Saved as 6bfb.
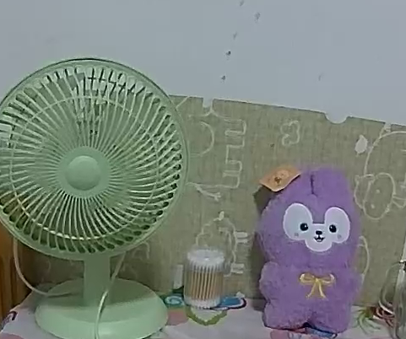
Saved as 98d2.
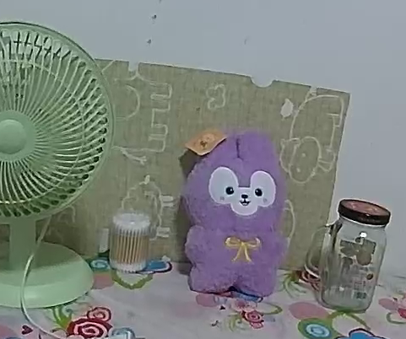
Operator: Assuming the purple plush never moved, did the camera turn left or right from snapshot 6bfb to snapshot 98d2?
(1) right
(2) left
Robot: (1) right
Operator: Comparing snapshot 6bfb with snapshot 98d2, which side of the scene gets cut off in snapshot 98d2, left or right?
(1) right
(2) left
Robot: (2) left
